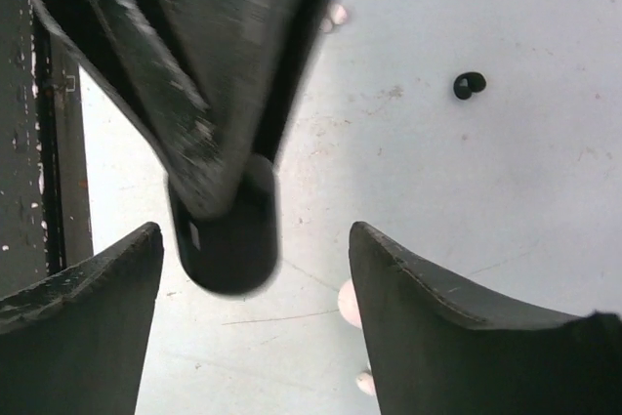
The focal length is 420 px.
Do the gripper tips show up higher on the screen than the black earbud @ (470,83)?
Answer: No
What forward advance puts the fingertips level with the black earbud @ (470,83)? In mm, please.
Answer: About 215 mm
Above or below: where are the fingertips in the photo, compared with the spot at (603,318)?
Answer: Above
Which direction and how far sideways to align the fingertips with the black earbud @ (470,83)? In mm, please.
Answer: 187 mm to the right
